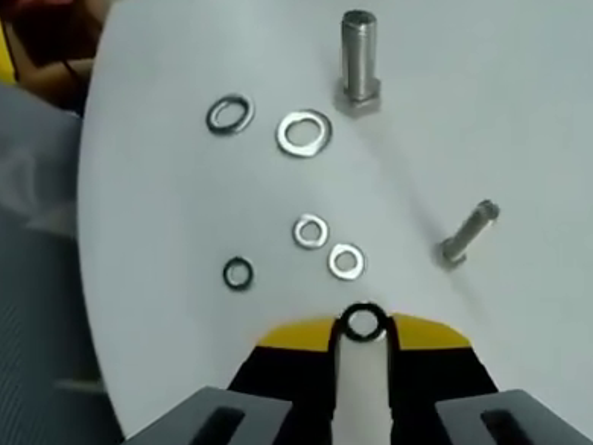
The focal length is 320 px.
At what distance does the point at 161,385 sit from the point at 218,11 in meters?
0.334

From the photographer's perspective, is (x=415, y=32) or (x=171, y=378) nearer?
(x=171, y=378)

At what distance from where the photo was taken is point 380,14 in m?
0.237

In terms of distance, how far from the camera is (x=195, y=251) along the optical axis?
0.184m

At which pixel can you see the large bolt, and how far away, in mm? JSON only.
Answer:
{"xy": [359, 56], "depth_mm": 159}

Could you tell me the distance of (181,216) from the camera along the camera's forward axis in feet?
0.637

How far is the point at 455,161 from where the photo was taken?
17.4cm

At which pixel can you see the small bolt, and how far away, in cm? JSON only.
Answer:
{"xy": [466, 233], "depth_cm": 12.0}

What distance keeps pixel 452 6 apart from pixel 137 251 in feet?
1.112

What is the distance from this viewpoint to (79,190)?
0.222 metres

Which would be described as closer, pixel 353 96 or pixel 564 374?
pixel 564 374

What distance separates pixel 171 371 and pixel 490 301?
17.7cm

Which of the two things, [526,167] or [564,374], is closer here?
[564,374]

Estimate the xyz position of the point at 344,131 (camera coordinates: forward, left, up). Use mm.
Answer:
(195, -30, 57)

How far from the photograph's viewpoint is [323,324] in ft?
0.354

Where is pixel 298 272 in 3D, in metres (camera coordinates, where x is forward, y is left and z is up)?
(0.169, -0.001, -0.026)

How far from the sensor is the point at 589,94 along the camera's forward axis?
17.2cm

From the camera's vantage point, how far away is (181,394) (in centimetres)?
15.5

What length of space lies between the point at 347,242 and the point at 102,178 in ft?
0.630
